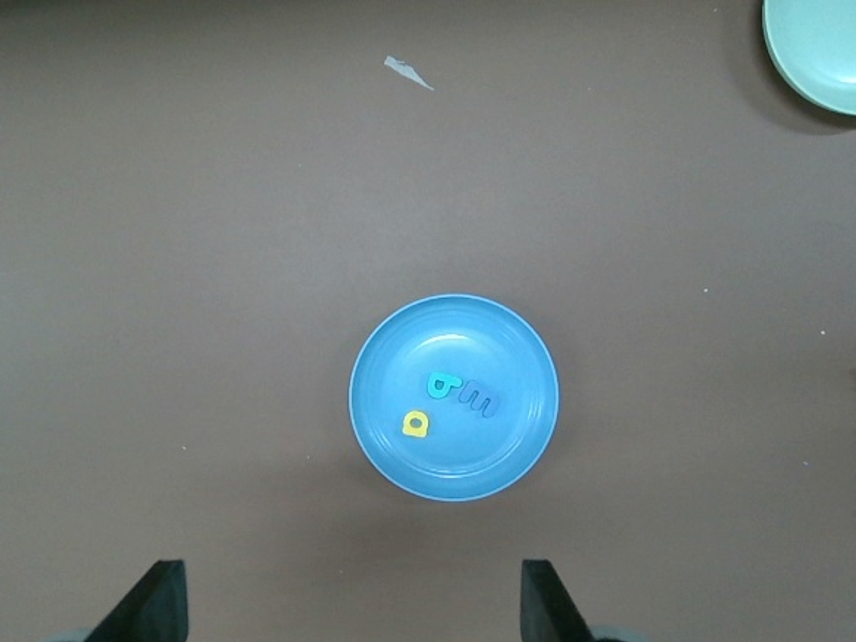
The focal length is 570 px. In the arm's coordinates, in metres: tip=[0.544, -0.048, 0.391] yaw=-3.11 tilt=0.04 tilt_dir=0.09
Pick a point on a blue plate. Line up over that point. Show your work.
Blue plate: pixel (453, 395)
Going straight down, the gripper lands at: (398, 385)
Error right in the image: about 0.054 m
Error up in the image: about -0.010 m
Image right, in the arm's axes = (cos(yaw), sin(yaw)) = (cos(-3.11), sin(-3.11)) = (-1.000, -0.032)
Image up, in the arm's axes = (-sin(yaw), cos(yaw)) = (0.032, -1.000)
Move = error right * image right + error up * image up = 0.054 * (-1.000, -0.032) + (-0.010) * (0.032, -1.000) = (-0.054, 0.008) m
Target = tip + move = (0.544, -0.048) + (-0.054, 0.008) = (0.490, -0.040) m
Distance to move = sqrt((-0.054)^2 + 0.008^2) = 0.055 m
Lined up already (within 0.02 m)? 0.055 >= 0.02, so no
